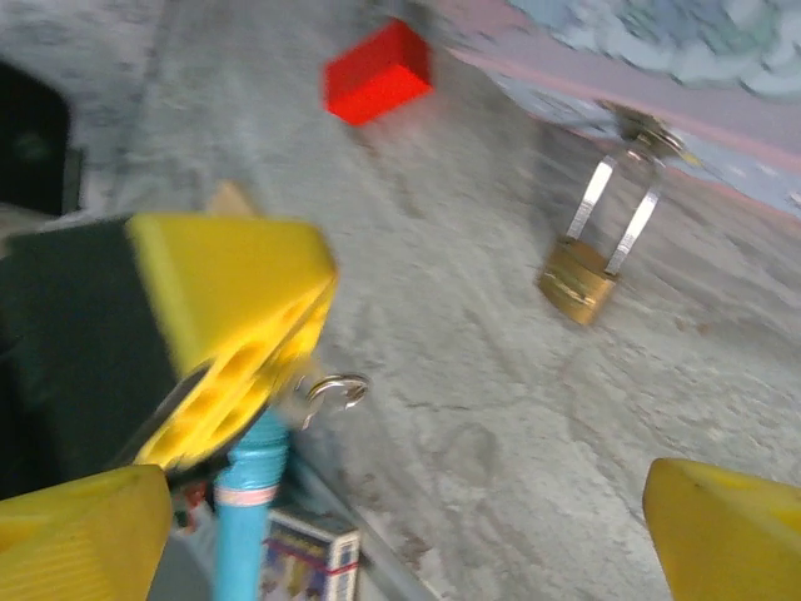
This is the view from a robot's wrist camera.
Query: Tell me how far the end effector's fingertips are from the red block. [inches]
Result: Measured from the fingertips, the red block is 9.0 inches away.
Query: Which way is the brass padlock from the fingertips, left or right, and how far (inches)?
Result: The arm's lateral step to align the jaws with the brass padlock is 2.7 inches to the right.
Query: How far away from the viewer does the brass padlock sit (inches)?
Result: The brass padlock has a depth from the camera of 7.6 inches.
